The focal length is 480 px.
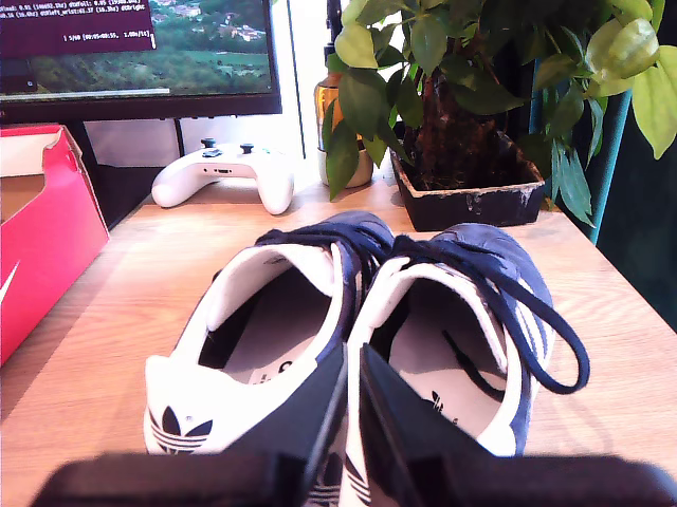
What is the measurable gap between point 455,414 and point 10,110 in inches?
18.43

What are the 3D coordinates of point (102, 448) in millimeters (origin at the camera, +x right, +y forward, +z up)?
(-133, 266, -108)

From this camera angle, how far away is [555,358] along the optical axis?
0.306m

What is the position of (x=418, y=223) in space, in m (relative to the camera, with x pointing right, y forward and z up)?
(0.069, 0.451, 0.028)

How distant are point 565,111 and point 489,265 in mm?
224

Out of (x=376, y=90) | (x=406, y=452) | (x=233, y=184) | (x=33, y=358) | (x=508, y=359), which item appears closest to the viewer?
(x=406, y=452)

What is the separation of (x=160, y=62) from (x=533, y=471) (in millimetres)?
444

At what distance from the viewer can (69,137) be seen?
0.399m

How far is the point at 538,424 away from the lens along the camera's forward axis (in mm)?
264

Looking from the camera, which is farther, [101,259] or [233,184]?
[233,184]

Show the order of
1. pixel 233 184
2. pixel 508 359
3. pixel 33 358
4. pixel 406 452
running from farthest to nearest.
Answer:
1. pixel 233 184
2. pixel 33 358
3. pixel 508 359
4. pixel 406 452

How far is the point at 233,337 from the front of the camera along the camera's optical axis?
27.3 cm

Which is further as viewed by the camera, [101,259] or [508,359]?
[101,259]

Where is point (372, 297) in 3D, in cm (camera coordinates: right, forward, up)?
(1.3, 22.9, -2.1)

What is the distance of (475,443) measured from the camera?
8.3 centimetres

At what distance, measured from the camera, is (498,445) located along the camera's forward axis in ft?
0.586

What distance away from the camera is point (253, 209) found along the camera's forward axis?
517 mm

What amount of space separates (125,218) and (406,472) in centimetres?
51.0

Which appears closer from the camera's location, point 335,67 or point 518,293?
point 518,293

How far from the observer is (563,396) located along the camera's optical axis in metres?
0.280

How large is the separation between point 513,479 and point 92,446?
278 mm

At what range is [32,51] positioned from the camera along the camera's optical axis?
420mm

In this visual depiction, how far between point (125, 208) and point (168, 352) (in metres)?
0.261
